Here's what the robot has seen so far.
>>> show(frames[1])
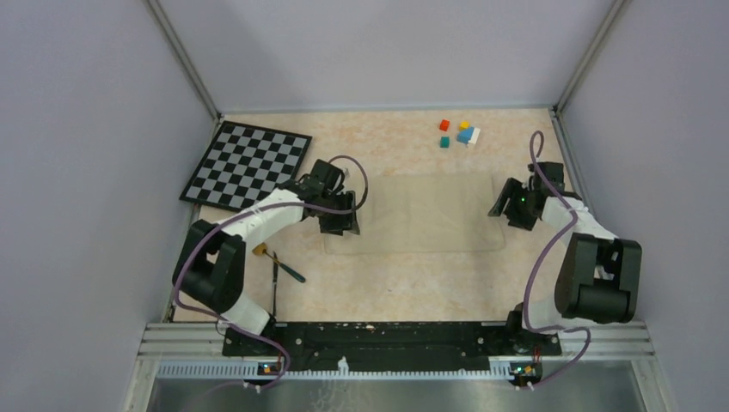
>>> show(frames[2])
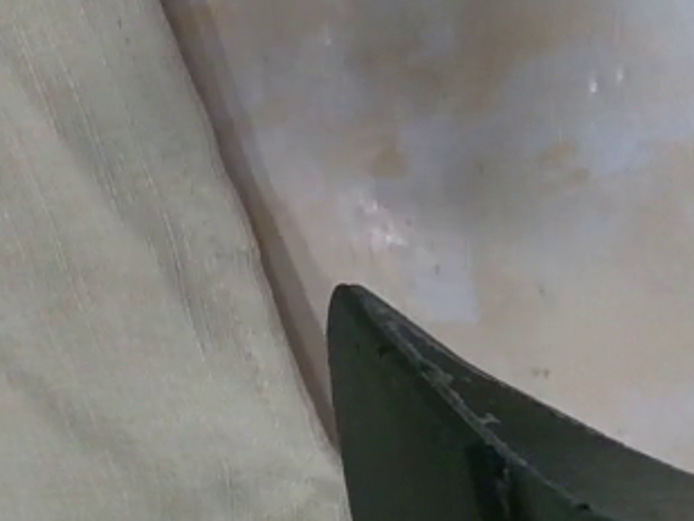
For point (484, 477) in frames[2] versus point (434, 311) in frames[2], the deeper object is point (434, 311) in frames[2].
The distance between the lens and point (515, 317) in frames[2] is 178mm.
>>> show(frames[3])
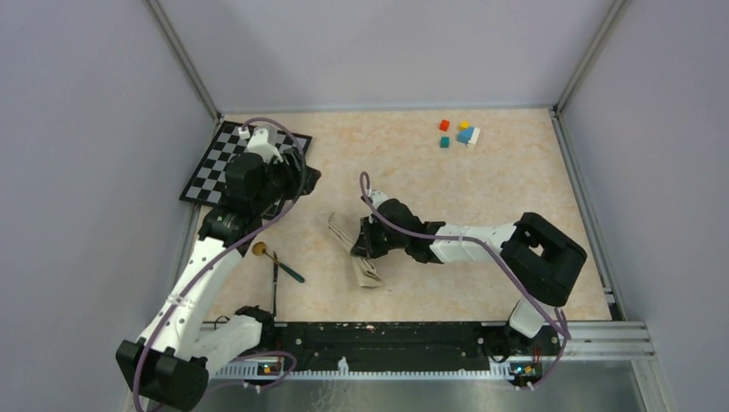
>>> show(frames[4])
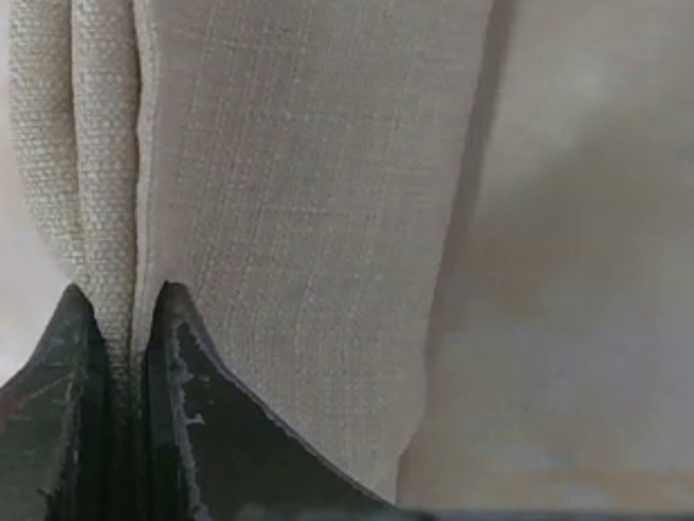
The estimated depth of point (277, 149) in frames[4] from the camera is 154mm.
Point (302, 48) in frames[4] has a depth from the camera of 156mm.
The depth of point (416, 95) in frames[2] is 162mm.
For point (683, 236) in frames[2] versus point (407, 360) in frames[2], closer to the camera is point (407, 360) in frames[2].
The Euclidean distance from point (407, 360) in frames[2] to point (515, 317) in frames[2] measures 68mm.
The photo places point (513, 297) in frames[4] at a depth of 180mm.
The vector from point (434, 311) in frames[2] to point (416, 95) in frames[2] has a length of 40mm.
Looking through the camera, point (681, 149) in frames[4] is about 166mm away.
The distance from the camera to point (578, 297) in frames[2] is 174mm.
